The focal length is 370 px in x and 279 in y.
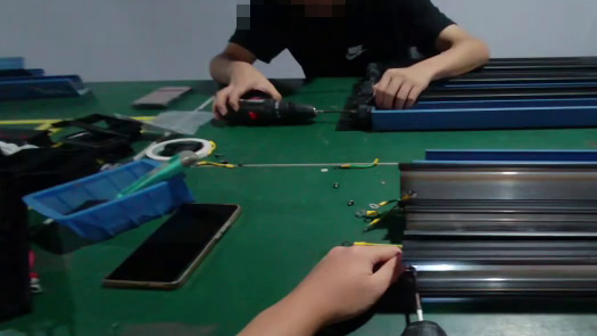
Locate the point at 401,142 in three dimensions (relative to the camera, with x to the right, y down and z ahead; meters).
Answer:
(0.182, -0.064, 0.676)

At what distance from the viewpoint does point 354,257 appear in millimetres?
300

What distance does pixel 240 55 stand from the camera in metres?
1.108

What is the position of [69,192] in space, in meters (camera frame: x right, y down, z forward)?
(-0.264, 0.049, 0.548)

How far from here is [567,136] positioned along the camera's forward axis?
1.970ft

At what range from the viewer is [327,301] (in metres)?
0.265

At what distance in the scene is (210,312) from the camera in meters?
0.344

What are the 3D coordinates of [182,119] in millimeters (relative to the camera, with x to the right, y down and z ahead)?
(-211, -112, 893)

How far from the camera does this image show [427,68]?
29.86 inches

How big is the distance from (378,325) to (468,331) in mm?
79

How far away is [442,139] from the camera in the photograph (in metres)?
0.677

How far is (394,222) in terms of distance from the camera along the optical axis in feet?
1.384

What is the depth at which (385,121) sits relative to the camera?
2.301 feet

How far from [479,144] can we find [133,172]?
529 millimetres
